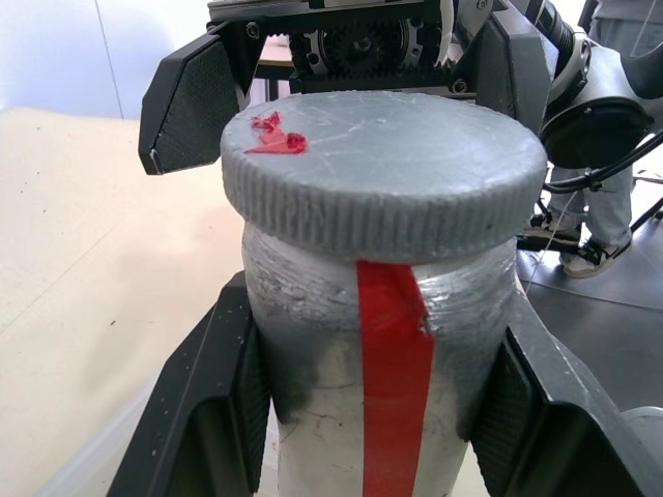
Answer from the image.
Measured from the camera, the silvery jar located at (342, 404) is 6 centimeters away.
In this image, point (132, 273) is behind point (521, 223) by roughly 31 centimeters.
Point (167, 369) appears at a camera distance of 6 centimeters.
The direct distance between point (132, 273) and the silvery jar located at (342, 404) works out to 35 centimeters.
